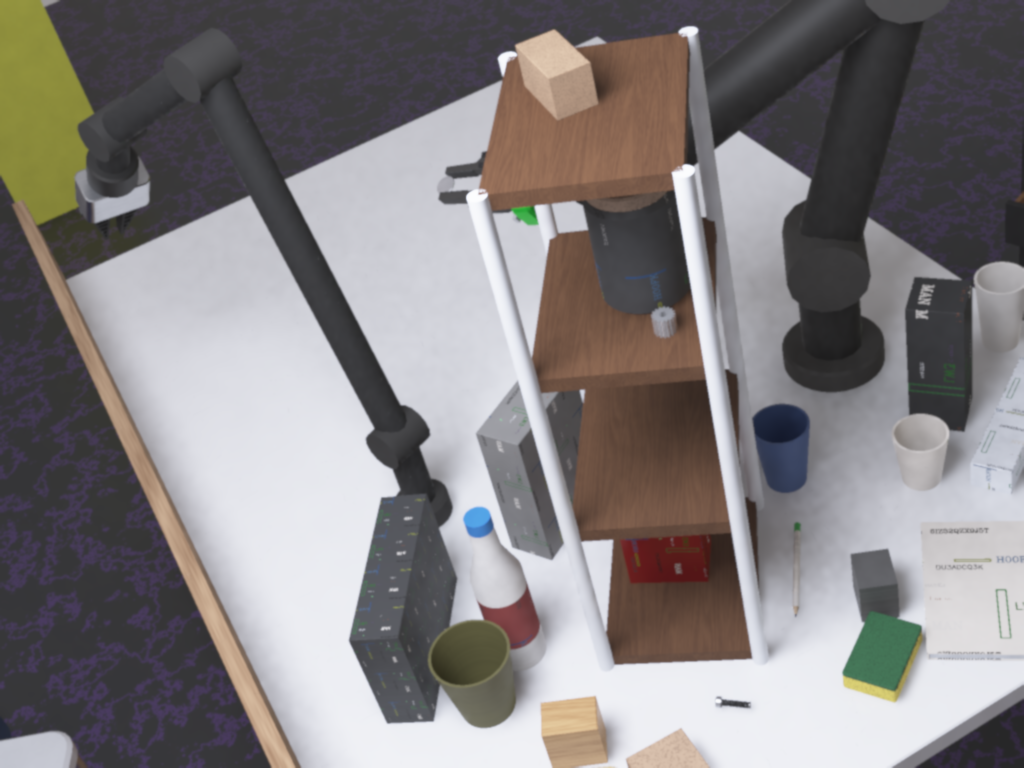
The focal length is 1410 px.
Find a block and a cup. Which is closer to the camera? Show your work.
Block: pixel (574, 732), depth ≈ 147.0 cm
Cup: pixel (783, 445), depth ≈ 167.2 cm
Depths: 147.0 < 167.2
Closer: block
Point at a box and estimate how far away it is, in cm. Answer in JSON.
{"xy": [557, 74], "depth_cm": 121.9}
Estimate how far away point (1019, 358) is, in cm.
182.7
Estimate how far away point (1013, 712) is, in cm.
224.6
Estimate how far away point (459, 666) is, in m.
1.594
